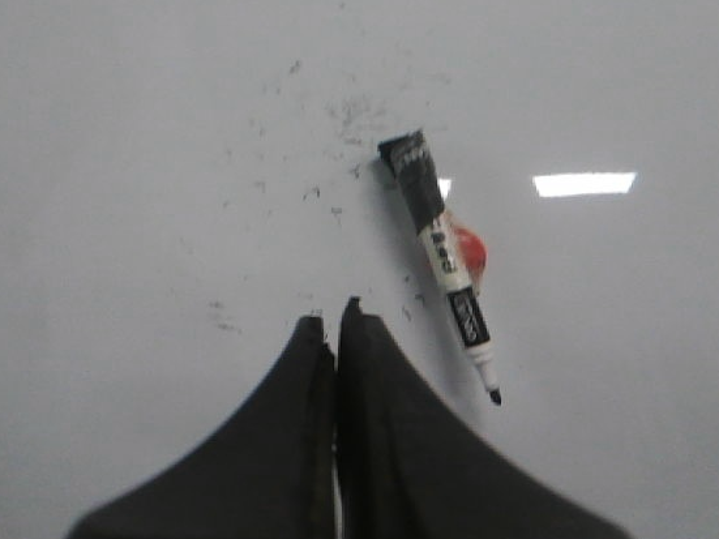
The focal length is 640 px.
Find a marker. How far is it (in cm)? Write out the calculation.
Position in the image: (407, 157)
Edge pixels: (398, 138), (493, 357)
Apparent size = sqrt((493 - 398)**2 + (357 - 138)**2) = 239 px
Real size ~ 11.2 cm
Distance from the camera = focal length * real size / apparent size = 640 * 11.2 / 239 = 30.0 cm
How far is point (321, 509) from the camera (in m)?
0.069
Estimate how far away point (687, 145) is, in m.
0.322
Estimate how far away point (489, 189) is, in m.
0.322
